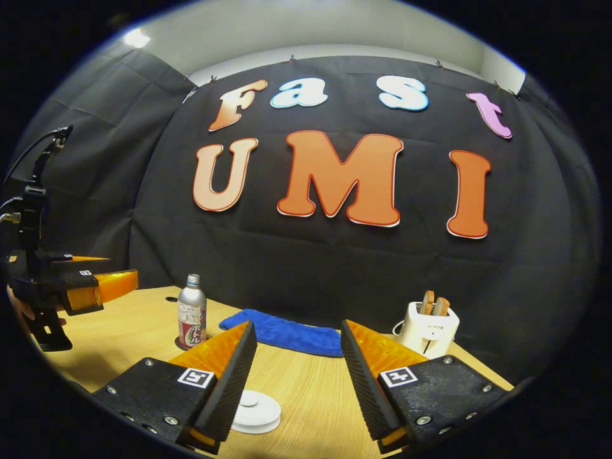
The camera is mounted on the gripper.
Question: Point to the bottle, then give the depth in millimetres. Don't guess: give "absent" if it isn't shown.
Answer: 192,310, 310 millimeters

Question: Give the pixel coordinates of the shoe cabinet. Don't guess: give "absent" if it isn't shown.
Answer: absent

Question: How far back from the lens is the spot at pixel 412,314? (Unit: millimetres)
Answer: approximately 361 millimeters

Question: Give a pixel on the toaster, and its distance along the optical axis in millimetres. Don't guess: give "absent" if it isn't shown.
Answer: 428,326, 293 millimeters

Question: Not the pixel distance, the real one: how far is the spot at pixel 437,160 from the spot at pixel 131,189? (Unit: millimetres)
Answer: approximately 1291 millimeters

